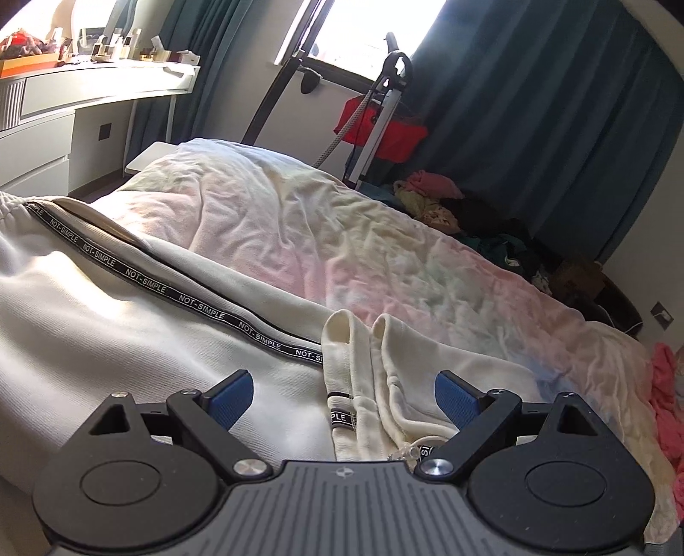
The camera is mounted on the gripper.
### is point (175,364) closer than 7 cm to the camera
nope

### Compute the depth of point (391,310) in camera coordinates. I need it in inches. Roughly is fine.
17 in

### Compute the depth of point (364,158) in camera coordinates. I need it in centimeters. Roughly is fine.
114 cm

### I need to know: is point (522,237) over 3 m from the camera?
nope

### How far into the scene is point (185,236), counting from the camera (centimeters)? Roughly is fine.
33 cm

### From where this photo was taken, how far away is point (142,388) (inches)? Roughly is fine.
6 in

